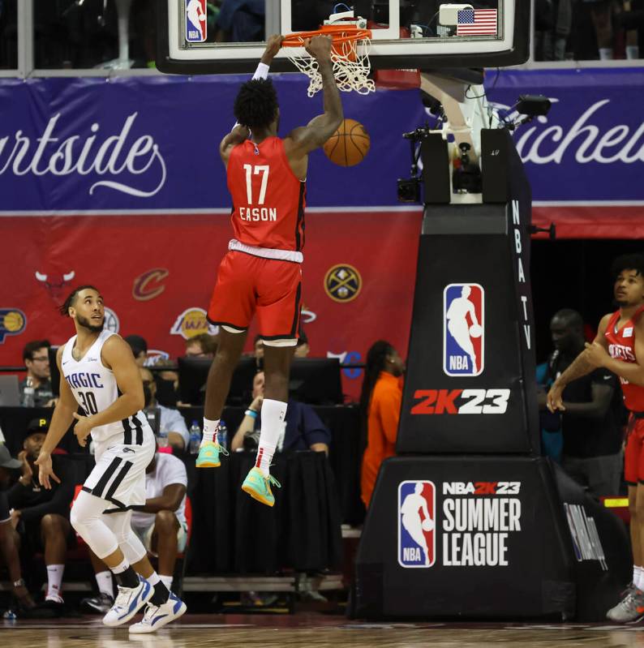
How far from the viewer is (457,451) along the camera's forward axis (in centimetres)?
1821

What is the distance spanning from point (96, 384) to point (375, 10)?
300cm

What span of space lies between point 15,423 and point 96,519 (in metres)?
4.32

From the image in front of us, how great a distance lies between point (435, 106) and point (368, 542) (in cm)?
318

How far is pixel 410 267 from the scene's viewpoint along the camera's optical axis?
1065 inches

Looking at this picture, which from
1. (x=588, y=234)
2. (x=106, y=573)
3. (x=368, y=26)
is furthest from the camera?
(x=588, y=234)

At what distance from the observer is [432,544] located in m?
18.0

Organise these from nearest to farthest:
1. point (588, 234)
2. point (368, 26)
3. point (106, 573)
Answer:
point (368, 26) < point (106, 573) < point (588, 234)

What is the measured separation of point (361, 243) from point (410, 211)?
626 mm

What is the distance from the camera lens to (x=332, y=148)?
1806 centimetres

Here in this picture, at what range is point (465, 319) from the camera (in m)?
18.3

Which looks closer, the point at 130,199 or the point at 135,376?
the point at 135,376

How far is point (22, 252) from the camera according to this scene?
92.0ft

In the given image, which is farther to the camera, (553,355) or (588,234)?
(588,234)

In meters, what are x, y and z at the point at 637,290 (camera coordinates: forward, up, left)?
(18.01, 0.22, -2.08)

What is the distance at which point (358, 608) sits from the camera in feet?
59.4

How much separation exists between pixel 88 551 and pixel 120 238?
7.96 m

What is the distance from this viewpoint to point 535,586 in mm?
17633

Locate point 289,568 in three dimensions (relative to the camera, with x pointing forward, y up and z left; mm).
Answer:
(20392, -1826, 246)

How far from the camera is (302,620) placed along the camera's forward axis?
19.1 m

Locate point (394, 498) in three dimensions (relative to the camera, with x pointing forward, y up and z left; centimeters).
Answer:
(1809, -116, -48)

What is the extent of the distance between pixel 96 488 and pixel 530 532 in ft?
9.56

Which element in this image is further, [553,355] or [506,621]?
[553,355]
